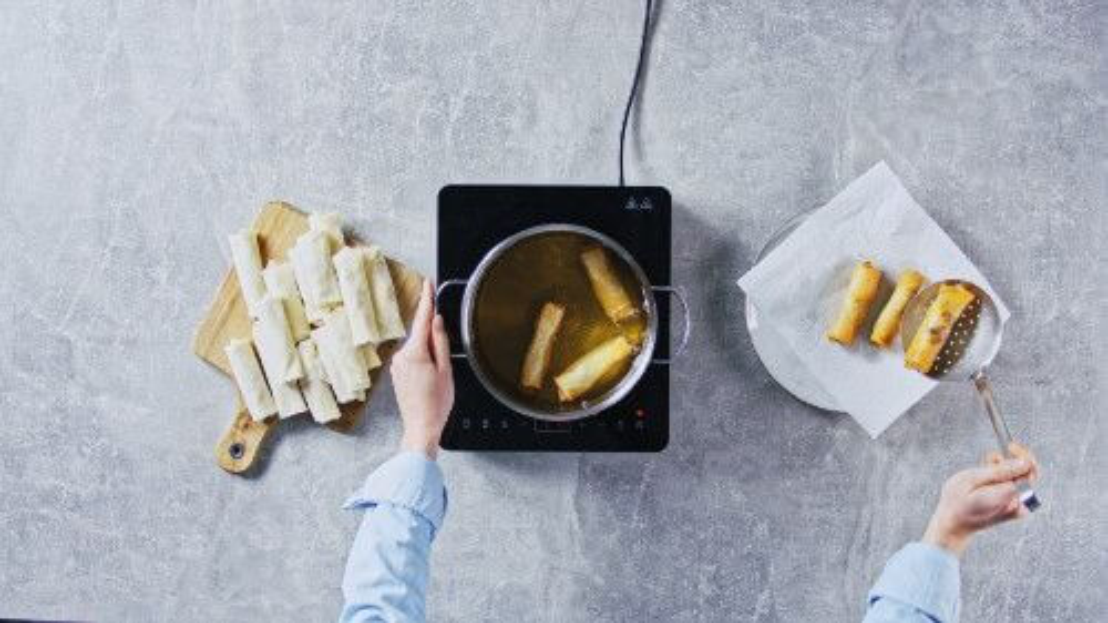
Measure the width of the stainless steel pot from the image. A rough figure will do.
0.2 m
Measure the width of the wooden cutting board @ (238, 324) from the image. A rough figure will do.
0.2 m
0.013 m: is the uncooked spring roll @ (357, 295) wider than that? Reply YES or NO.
YES
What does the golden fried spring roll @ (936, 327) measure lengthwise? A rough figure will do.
0.1 m
